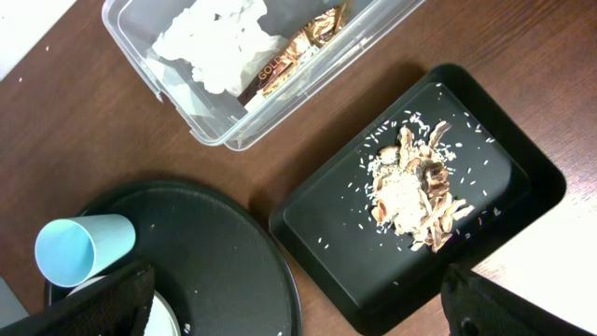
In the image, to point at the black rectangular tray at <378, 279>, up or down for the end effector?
down
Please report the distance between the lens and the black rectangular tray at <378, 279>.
0.368 metres
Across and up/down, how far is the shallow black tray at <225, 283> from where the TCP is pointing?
left 0.094 metres, down 0.232 metres
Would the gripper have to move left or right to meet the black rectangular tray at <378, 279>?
right
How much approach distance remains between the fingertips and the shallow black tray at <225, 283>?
0.225 metres
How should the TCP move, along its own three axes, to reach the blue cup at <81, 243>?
left 0.266 metres, down 0.168 metres, forward 0.224 metres
